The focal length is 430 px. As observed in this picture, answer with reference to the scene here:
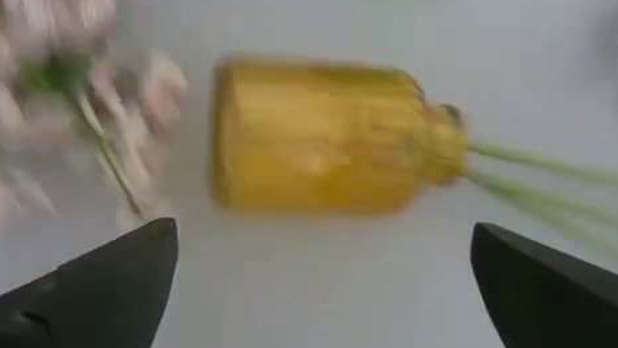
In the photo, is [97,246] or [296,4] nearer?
[97,246]

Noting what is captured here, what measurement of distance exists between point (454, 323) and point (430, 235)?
4.2 centimetres

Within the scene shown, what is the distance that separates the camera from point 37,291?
6.5 cm

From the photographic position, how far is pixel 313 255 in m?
0.196

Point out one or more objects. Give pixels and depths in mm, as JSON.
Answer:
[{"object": "yellow vase", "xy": [325, 138], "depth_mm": 148}]

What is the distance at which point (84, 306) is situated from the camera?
65 millimetres

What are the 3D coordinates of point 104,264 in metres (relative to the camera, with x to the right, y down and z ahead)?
(-0.037, 0.016, 0.075)

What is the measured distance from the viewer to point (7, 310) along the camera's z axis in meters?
0.059

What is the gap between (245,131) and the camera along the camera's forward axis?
14.5 cm

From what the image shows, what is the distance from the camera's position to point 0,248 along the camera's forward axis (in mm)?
171

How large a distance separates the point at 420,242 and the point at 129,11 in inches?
6.75

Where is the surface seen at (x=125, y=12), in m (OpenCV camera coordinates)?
(-0.083, -0.073, 0.188)

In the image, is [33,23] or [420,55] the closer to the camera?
[33,23]

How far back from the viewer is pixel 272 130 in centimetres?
14.6

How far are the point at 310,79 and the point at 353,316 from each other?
0.109 m

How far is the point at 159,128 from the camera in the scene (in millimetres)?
186

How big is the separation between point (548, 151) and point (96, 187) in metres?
0.219

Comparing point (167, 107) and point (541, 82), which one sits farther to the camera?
point (541, 82)
